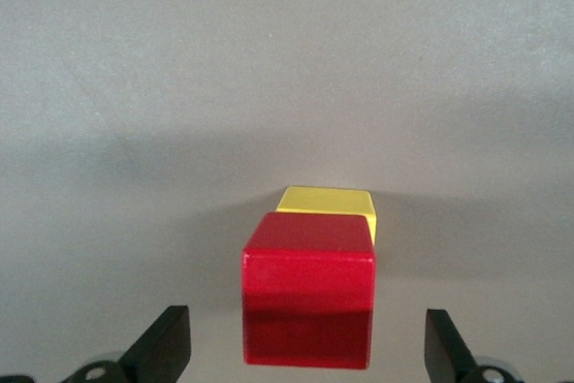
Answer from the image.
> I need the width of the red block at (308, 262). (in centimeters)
5.0 centimeters
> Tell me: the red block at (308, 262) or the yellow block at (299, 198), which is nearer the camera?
the red block
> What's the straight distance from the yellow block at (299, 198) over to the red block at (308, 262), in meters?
0.077 meters
